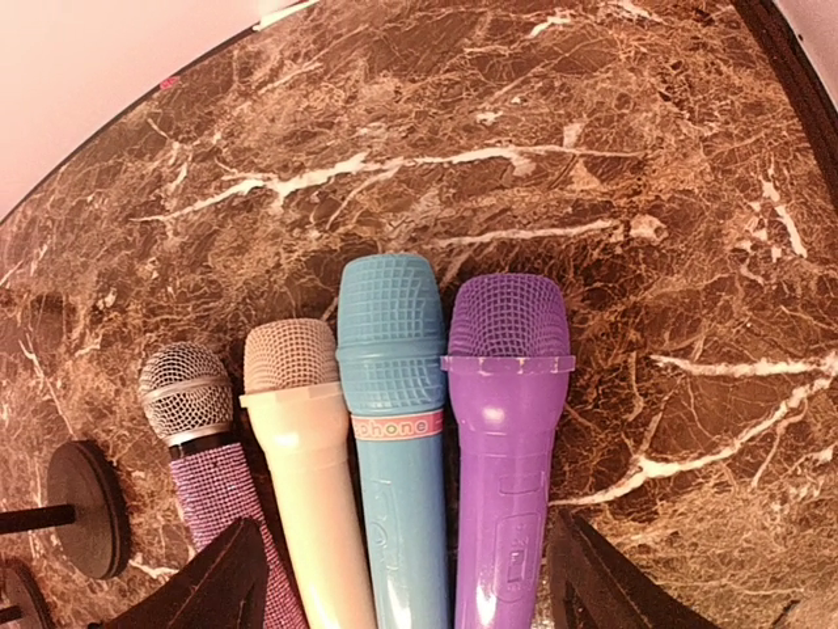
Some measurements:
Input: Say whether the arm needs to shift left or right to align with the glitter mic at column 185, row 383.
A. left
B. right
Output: A
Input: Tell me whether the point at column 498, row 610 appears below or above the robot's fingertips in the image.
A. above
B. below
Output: B
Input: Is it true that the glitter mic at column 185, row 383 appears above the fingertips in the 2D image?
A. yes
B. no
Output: A
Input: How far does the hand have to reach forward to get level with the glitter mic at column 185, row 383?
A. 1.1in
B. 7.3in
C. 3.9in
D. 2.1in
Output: C
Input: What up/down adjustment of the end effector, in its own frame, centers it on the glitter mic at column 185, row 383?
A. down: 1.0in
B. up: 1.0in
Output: A
